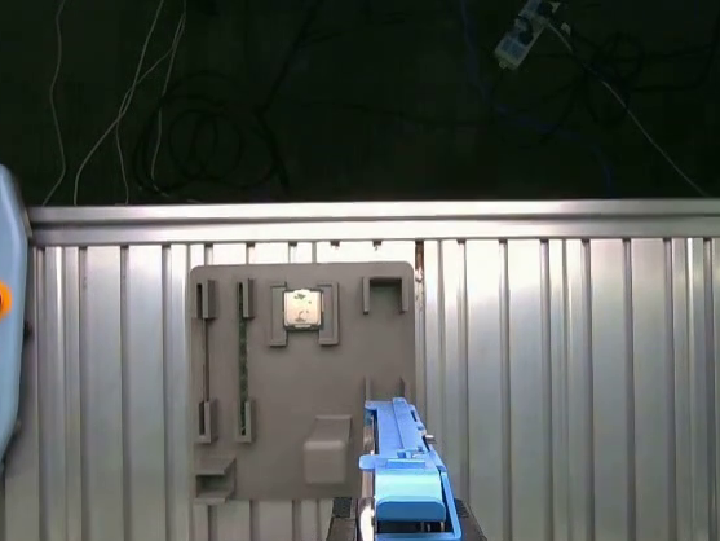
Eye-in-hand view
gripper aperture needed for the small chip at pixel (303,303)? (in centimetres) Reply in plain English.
The small chip at pixel (303,303) has a width of 3.2 cm.
